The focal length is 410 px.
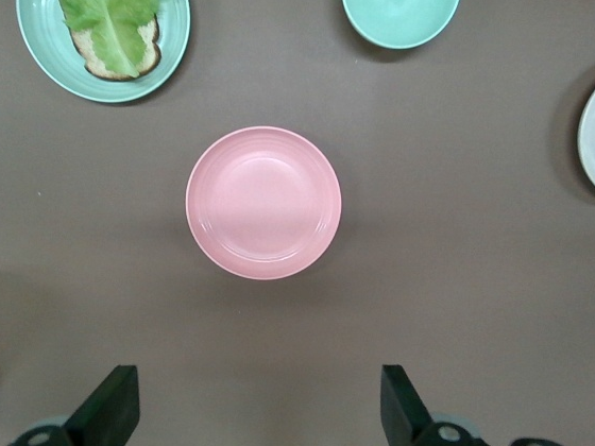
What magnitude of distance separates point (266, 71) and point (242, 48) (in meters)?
0.04

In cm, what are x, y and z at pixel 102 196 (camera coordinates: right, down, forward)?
(-26.0, -3.5, 53.9)

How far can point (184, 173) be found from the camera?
0.54 m

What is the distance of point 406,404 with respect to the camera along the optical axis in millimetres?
122

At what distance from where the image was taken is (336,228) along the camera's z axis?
1.755ft

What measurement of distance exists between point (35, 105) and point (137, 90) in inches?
5.40

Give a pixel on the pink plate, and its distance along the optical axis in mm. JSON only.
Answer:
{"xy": [265, 202], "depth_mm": 549}

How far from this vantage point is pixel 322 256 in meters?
0.57

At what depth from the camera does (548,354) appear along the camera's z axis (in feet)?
2.02

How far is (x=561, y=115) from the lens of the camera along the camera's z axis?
54.3cm

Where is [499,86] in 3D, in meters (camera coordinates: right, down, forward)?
(0.261, -0.176, 0.532)

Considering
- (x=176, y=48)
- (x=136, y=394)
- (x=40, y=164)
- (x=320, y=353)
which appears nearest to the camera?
(x=136, y=394)

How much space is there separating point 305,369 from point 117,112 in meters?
0.44

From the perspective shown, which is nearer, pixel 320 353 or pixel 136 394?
pixel 136 394

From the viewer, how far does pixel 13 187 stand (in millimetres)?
531

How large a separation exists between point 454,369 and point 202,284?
390mm

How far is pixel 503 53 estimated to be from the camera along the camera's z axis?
0.52 meters

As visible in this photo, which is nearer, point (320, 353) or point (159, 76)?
point (159, 76)
